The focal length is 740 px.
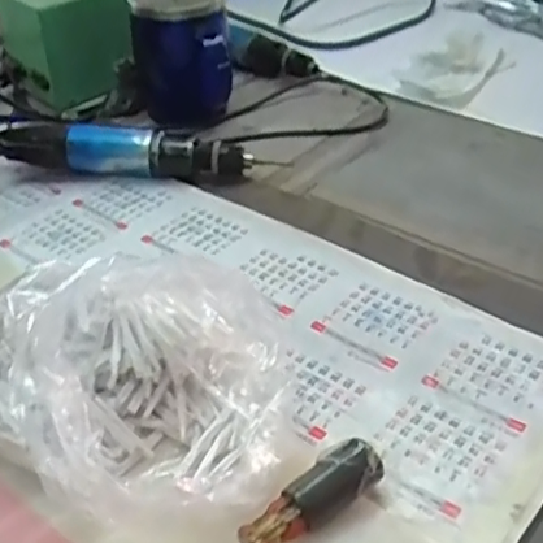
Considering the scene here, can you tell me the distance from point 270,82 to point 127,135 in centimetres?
24.8

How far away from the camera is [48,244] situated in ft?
1.863

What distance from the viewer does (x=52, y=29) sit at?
70.0 centimetres

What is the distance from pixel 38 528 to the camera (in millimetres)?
361

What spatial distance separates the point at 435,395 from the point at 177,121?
0.417 metres

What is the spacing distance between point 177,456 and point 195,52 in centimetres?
40.1

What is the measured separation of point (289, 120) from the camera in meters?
0.739

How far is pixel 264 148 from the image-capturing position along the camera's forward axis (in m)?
0.680

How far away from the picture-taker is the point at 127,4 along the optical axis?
2.237 ft

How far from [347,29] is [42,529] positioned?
3.257ft

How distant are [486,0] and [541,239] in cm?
61.5

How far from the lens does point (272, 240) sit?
0.555 metres

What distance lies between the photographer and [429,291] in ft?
1.615

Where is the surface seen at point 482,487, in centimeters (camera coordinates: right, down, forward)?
(10.5, 10.8, 36.7)

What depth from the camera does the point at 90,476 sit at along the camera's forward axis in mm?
323

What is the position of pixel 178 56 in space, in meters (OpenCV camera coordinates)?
(-0.085, -0.196, 0.682)

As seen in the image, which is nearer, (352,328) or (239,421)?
(239,421)

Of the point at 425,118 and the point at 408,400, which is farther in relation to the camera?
the point at 425,118

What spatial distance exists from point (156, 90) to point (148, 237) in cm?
21.1

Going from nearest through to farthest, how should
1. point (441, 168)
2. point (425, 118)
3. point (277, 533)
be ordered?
1. point (277, 533)
2. point (441, 168)
3. point (425, 118)

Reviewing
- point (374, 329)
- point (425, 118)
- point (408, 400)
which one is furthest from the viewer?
point (425, 118)

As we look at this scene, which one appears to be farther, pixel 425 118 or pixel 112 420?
pixel 425 118

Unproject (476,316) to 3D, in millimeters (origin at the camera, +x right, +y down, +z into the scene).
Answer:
(131, 29, 475)
